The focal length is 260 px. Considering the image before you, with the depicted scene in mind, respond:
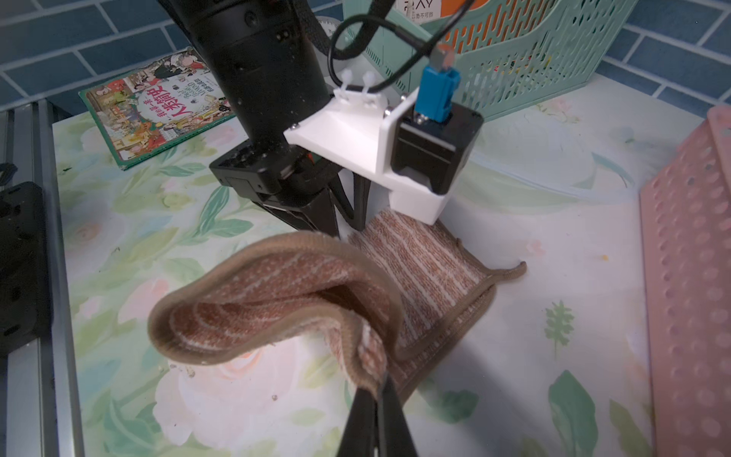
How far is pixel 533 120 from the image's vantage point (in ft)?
1.123

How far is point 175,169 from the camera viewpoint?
12.19 inches

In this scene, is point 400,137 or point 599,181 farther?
point 599,181

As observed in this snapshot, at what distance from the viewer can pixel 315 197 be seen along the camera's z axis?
16.2 centimetres

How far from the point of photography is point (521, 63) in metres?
0.287

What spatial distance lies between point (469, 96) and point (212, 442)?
1.240 ft

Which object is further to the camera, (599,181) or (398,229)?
(599,181)

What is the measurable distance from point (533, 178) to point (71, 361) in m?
0.457

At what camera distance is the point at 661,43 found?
1.163 feet

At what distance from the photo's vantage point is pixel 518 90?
31.7cm

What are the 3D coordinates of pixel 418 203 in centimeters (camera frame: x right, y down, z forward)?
(2.5, -1.5, 12.8)

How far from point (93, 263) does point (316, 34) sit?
0.291m

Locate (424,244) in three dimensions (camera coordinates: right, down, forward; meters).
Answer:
(0.053, 0.007, 0.241)

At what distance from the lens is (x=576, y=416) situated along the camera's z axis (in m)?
0.175

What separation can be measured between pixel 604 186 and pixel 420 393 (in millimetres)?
287

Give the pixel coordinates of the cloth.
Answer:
(296, 296)

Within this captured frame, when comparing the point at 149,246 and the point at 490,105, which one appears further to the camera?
the point at 490,105

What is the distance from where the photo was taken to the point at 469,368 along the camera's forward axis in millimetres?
192
